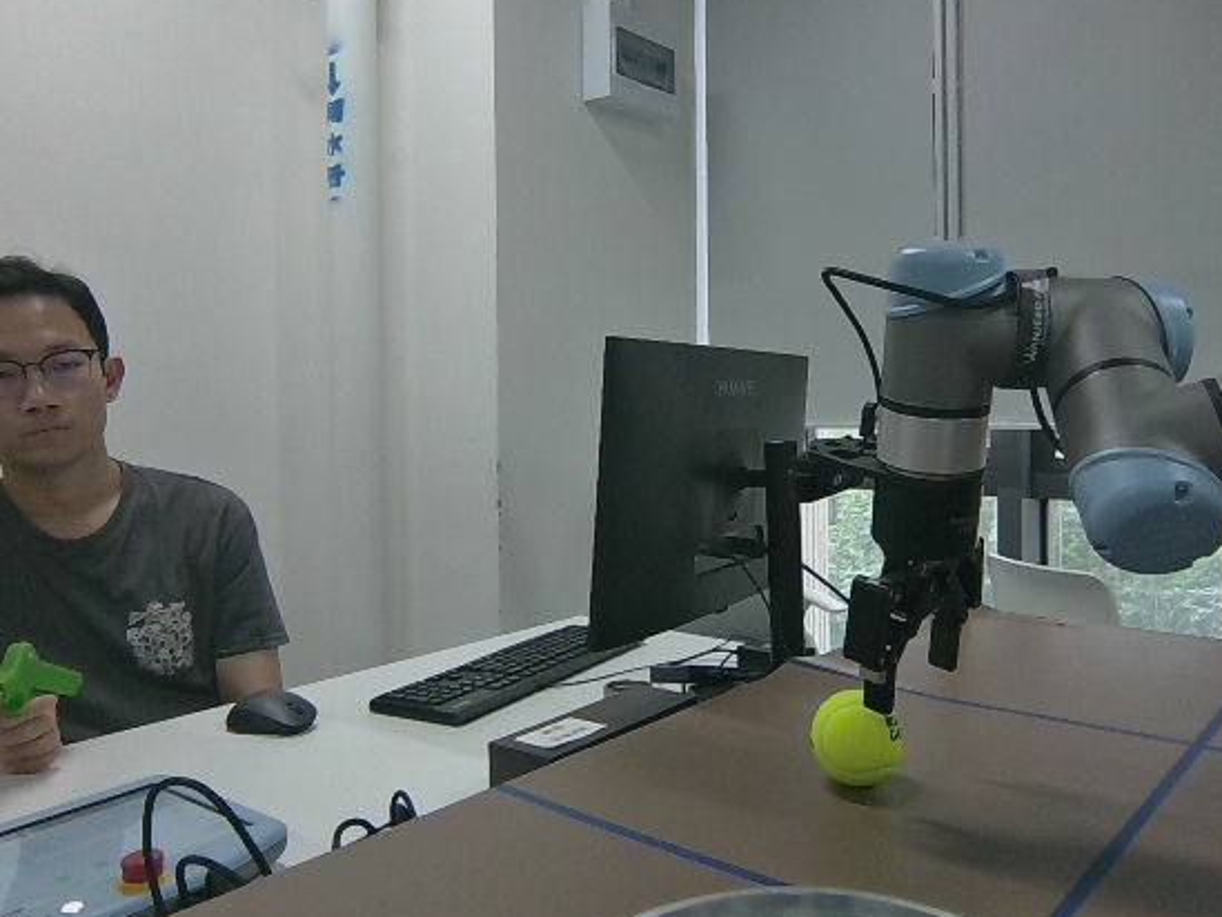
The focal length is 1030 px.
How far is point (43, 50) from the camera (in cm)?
214.3
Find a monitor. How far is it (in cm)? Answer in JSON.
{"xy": [702, 459], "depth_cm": 119.6}
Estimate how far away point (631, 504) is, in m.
1.072
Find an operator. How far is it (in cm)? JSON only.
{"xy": [123, 550], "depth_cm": 127.9}
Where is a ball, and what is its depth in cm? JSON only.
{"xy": [858, 735], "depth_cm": 73.5}
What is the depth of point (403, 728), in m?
1.218
